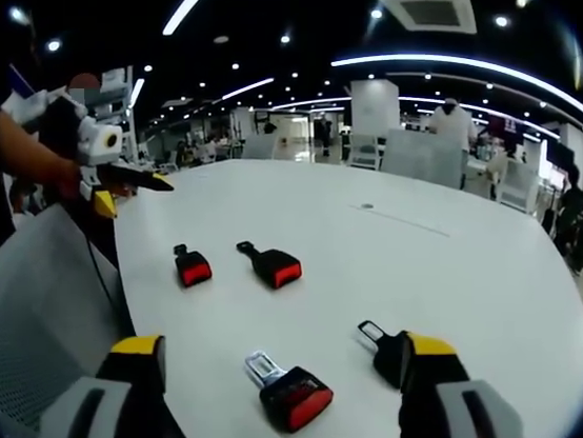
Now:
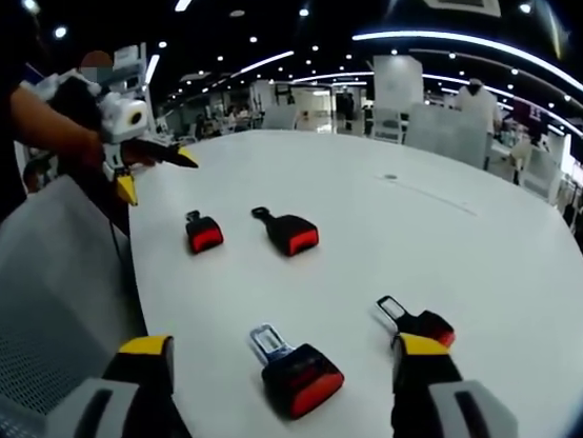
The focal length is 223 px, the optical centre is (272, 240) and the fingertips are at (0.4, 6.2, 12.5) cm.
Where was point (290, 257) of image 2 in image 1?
[276, 289]
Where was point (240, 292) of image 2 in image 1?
[232, 323]
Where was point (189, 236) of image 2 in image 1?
[179, 270]
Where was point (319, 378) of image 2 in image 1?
[311, 395]
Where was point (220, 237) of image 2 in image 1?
[209, 271]
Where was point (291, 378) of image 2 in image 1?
[285, 397]
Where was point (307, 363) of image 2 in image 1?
[299, 383]
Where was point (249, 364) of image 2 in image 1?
[248, 389]
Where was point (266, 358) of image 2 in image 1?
[262, 382]
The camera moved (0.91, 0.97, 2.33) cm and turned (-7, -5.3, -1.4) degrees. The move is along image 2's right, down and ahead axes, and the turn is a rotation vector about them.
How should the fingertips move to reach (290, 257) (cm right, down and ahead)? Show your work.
In image 1: (276, 289)
Lens distortion: small
Without the rotation = (276, 289) rotated by (7, 5.3, 1.4) degrees = (296, 262)
Parallax in x = 296 - 290 = 6 px, too small to triangulate
Depth by eye ≈ 29.2 cm
Right of the camera = (x - centre x) * depth / focal length = (290 - 272) * 29.2 / 223 = 2.4 cm
Down from the camera = (y - centre y) * depth / focal length = (257 - 240) * 29.2 / 223 = 2.2 cm
From the fingertips = (right, down, depth) - fingertips = (2.4, 2.2, 29.2) - (0.4, 6.2, 12.5) = (2.0, -4.0, 16.7) cm
Between the fingers? no
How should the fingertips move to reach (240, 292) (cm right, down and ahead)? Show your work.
In image 1: (232, 323)
Lens distortion: too large to triangulate
Depth by eye ≈ 24.8 cm
Right of the camera ≈ -3.7 cm
Down from the camera ≈ 5.9 cm
From the fingertips = (right, down, depth) - fingertips = (-3.7, 5.9, 24.8) - (0.4, 6.2, 12.5) = (-4.1, -0.3, 12.3) cm
Between the fingers? no
